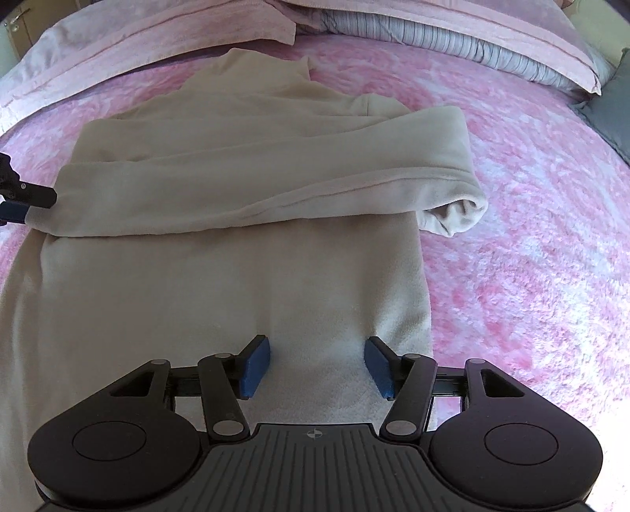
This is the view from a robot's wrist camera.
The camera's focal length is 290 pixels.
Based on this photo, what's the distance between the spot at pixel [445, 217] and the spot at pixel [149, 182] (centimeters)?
23.5cm
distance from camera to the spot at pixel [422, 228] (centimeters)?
19.9cm
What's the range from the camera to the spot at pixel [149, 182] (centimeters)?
21.4cm
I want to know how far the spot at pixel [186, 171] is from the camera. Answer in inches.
8.6in
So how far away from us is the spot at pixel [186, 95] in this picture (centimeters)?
29.5cm
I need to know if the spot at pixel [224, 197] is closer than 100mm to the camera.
no
